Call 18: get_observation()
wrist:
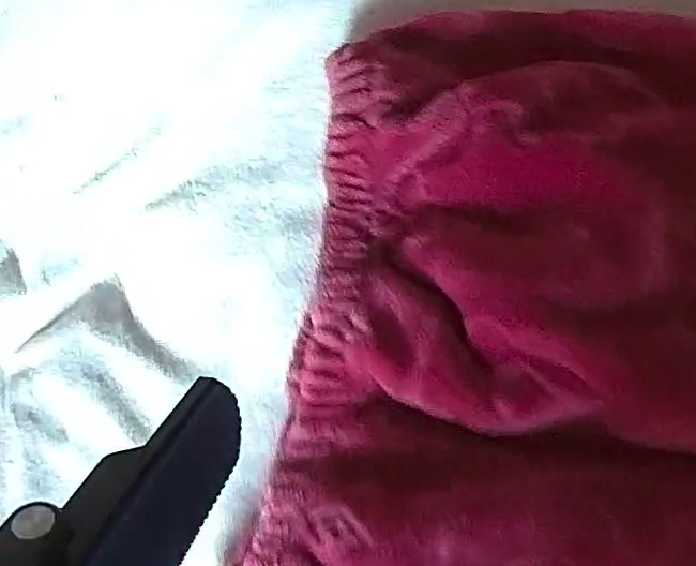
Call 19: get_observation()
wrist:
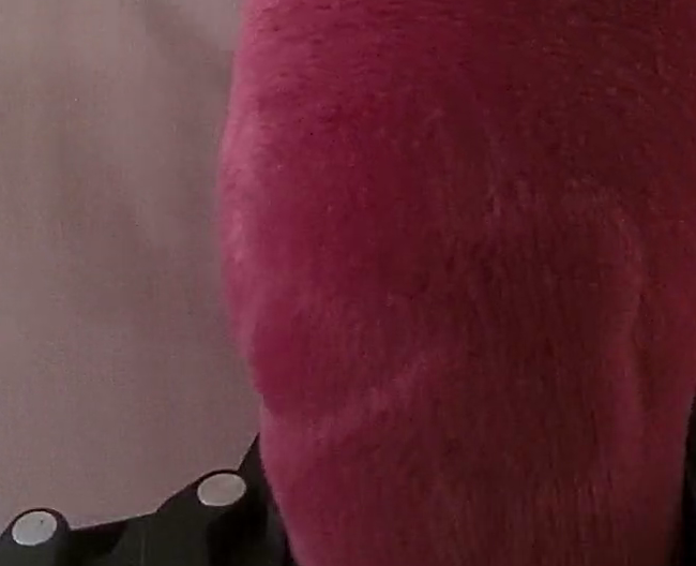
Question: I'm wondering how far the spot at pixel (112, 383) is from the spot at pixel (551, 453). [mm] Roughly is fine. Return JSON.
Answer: {"value_mm": 151}

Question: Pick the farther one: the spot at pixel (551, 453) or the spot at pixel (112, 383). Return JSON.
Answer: {"value": "spot at pixel (112, 383)"}

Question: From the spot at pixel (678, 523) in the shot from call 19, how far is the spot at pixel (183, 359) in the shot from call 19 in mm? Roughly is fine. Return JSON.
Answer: {"value_mm": 153}

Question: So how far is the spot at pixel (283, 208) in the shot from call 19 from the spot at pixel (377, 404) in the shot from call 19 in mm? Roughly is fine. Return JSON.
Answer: {"value_mm": 26}

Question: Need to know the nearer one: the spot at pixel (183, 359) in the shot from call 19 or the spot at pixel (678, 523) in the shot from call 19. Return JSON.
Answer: {"value": "spot at pixel (678, 523) in the shot from call 19"}

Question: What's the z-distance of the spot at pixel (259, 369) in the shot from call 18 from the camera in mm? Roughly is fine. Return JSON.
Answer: {"value_mm": 319}

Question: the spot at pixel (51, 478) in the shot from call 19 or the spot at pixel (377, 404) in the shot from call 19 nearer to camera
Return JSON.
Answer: {"value": "spot at pixel (377, 404) in the shot from call 19"}

